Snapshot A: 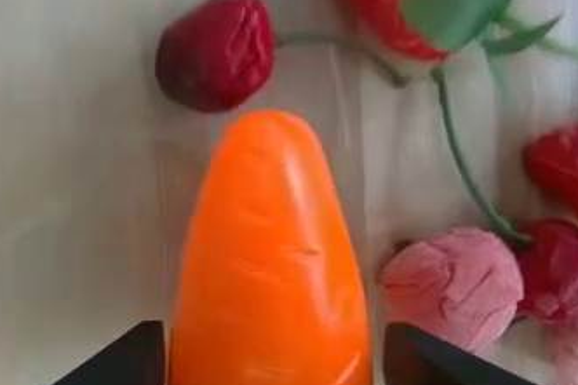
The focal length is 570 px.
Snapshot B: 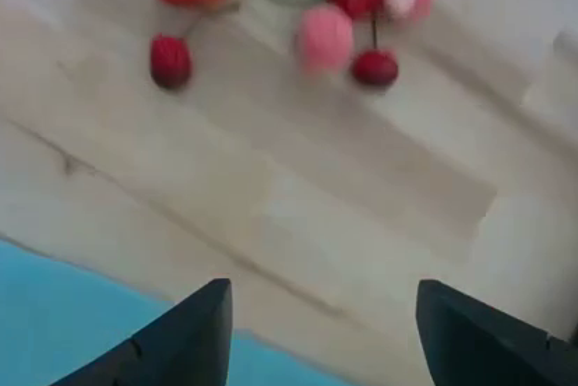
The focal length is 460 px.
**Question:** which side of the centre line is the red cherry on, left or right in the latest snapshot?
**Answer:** Left

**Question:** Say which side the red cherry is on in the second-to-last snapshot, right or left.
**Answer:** Right

